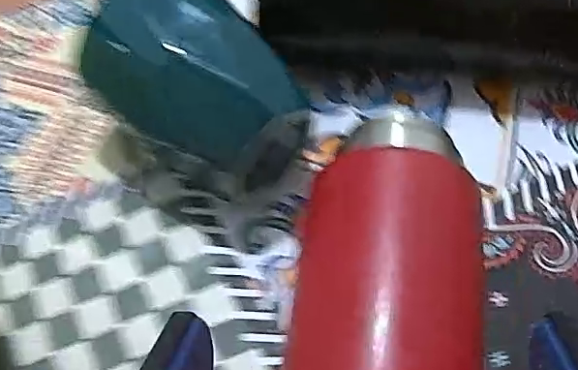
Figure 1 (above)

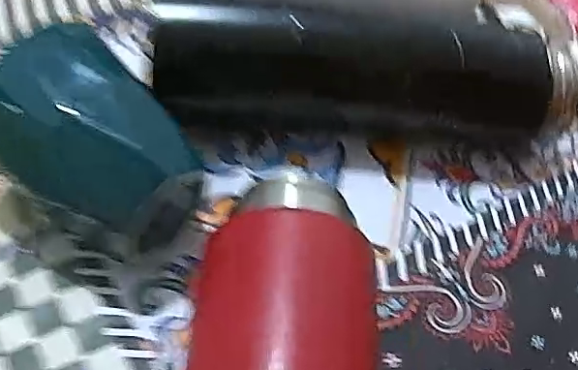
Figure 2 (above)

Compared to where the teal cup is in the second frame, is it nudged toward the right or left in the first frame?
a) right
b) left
a) right

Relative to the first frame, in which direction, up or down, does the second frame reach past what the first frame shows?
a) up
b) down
a) up

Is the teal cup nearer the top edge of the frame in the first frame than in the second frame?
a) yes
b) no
a) yes

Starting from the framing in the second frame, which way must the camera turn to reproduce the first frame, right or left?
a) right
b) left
b) left

